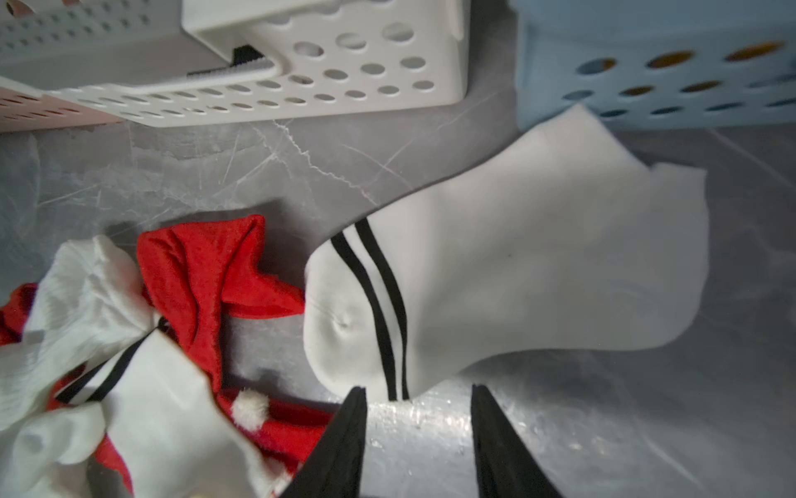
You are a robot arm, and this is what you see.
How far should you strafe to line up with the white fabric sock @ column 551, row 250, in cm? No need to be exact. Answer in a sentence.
Laterally, the white fabric sock @ column 551, row 250 lies away from the gripper tips by 6 centimetres to the right.
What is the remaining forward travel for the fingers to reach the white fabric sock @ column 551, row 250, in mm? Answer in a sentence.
Counting only the direction the gripper points, the white fabric sock @ column 551, row 250 is ahead of the jaw tips by 42 millimetres.
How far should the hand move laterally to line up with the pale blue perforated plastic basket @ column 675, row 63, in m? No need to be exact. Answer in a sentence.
Relative to the jaws, the side-to-side position of the pale blue perforated plastic basket @ column 675, row 63 is 0.06 metres to the right.
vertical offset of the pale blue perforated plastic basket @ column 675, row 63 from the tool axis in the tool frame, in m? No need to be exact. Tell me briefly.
The gripper should go 0.09 metres up.
